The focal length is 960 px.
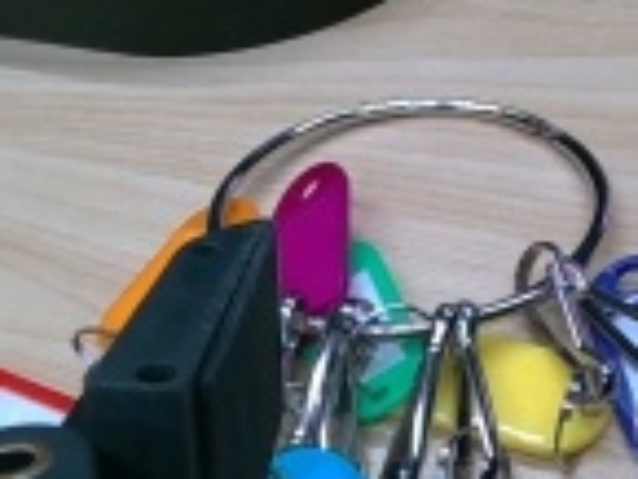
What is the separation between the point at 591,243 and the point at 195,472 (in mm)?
125

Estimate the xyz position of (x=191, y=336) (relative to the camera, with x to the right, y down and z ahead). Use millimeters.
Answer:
(-10, 8, 81)

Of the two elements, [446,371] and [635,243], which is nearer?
[446,371]

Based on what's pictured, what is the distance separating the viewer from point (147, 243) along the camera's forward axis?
0.226m

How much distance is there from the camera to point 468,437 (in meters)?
0.155

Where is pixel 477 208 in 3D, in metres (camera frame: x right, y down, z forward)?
(0.035, -0.007, 0.210)

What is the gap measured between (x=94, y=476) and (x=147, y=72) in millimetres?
228

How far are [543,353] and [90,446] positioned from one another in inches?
4.29

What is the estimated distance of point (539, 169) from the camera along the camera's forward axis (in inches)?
8.47

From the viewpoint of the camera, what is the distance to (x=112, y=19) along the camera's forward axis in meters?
0.287

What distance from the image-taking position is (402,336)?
0.562ft

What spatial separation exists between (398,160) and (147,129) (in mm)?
73

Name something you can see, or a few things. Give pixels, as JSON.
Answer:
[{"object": "key ring", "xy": [411, 199]}]

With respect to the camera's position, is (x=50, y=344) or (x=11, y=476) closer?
(x=11, y=476)

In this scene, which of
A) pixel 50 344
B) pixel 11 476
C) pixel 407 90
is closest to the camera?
pixel 11 476

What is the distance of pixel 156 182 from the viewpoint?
0.244 metres

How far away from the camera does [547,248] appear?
17.7cm

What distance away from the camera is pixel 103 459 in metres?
0.074
